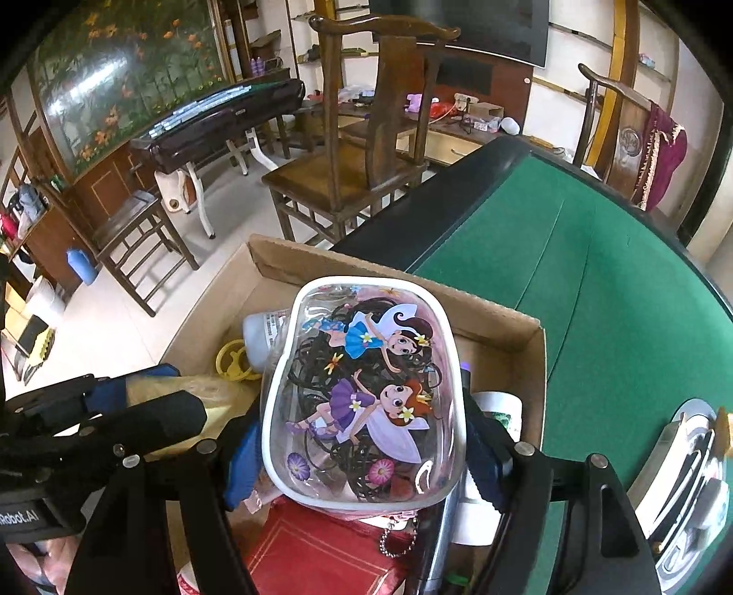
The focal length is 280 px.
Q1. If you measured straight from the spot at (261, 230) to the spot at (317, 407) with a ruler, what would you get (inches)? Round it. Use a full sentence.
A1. The segment joining the spot at (261, 230) and the spot at (317, 407) has a length of 62 inches.

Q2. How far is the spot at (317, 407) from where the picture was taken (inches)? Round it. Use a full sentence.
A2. The camera's distance to the spot at (317, 407) comes out to 4 inches.

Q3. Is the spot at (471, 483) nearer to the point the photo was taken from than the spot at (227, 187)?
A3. yes

